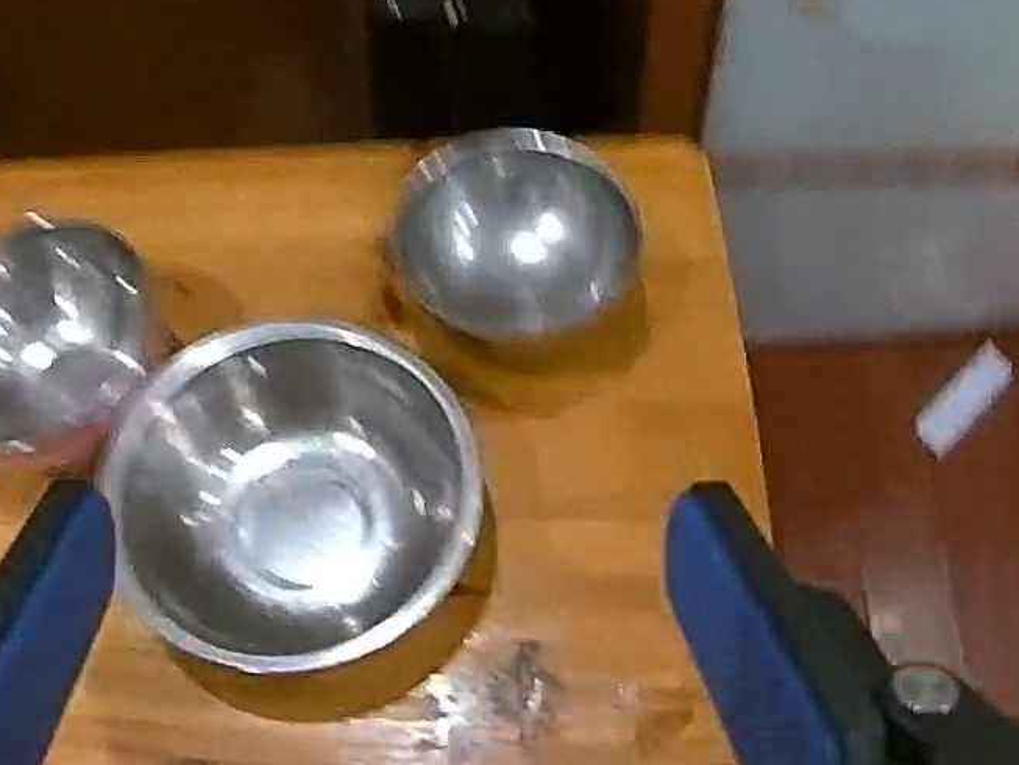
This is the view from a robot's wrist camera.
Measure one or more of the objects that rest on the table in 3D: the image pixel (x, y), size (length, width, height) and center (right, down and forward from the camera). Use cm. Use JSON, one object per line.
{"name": "stainless steel bowl", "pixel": [283, 497], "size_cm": [14.7, 13.8, 4.8], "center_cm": [-8.8, 5.0, 38.9]}
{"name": "stainless steel bowl", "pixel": [520, 234], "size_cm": [10.9, 9.1, 5.5], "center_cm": [0.2, -5.9, 44.5]}

